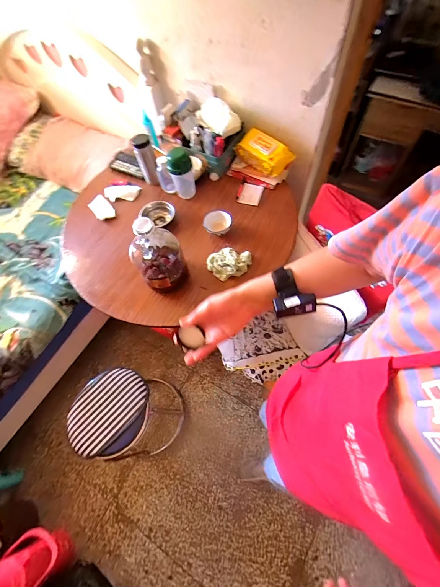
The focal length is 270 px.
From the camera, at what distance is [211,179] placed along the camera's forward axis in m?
1.126

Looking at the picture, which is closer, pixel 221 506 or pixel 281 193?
pixel 281 193

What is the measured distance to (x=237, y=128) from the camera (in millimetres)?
1055

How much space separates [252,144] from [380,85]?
1670 millimetres

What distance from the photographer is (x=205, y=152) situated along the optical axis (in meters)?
1.057

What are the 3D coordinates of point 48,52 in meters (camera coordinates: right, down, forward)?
(-0.789, -1.104, 1.234)

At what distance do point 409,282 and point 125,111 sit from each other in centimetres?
151.1

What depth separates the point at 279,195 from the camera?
1.057 metres

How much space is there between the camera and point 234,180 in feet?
3.642

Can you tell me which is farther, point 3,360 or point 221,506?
point 221,506

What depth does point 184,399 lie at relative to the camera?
4.695 ft

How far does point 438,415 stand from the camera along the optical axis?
0.676 ft

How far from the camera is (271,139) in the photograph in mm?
1037

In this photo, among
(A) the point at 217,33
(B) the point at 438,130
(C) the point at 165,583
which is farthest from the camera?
(B) the point at 438,130

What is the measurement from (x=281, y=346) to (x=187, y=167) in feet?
2.501

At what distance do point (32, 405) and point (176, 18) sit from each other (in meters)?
1.765

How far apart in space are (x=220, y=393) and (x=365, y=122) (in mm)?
2250

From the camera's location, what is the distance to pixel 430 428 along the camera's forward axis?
0.681ft

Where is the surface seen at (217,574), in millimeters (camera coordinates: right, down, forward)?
(-12, 1172, 1123)

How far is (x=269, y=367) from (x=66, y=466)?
1170mm

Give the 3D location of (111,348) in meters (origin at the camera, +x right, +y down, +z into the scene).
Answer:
(-0.642, 0.327, 1.590)

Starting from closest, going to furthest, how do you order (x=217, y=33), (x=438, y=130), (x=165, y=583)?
(x=217, y=33) → (x=165, y=583) → (x=438, y=130)

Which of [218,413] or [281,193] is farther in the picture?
[218,413]
